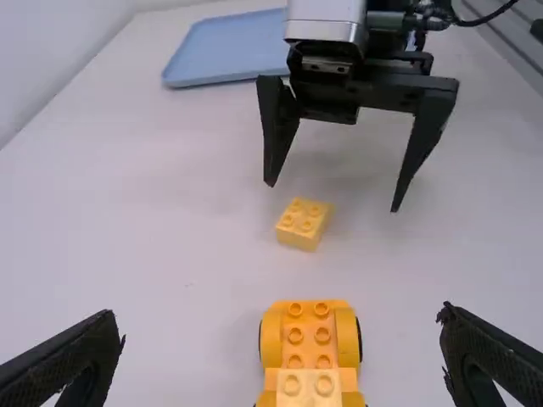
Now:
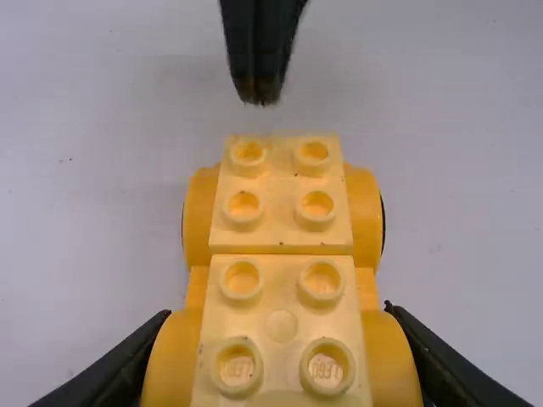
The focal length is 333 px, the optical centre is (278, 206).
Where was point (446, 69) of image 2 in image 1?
[417, 203]
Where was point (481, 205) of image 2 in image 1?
[432, 308]
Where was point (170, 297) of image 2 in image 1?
[258, 371]
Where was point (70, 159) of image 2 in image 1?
[191, 288]
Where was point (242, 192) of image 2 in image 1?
[293, 329]
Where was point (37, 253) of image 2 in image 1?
[185, 348]
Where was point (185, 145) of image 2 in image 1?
[255, 275]
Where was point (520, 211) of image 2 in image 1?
hidden
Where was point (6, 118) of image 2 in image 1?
[150, 260]
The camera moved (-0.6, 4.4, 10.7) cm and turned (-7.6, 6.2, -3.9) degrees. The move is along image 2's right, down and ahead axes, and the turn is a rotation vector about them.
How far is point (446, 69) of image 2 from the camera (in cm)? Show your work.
Match in image 1: (417, 203)
Lens distortion: small
Corrected for the turn = (417, 203) rotated by (7.6, -6.2, 3.9) degrees = (379, 167)
Disparity in y = 167 - 69 = 98 px
Pixels from centre = 167 - 206 = -39 px
Depth = (focal length × move down - pixels from centre × move ahead) / disparity = (333 × 4.4 - (-39) × 10.7) / 98 = (1465.2 - (-417.3)) / 98 = 1882.5 / 98 = 19.2 cm
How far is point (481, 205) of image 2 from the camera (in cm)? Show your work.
Match in image 1: (432, 308)
Lens distortion: small
Corrected for the turn = (432, 308) rotated by (7.6, -6.2, 3.9) degrees = (381, 266)
Disparity in x = 381 - 481 = -100 px
Pixels from centre = 381 - 278 = 103 px
Depth = (focal length × move right - pixels from centre × move ahead) / disparity = (333 × (-0.6) - 103 × 10.7) / (-100) = (-199.8 - 1102.1) / (-100) = -1301.9 / (-100) = 13.0 cm
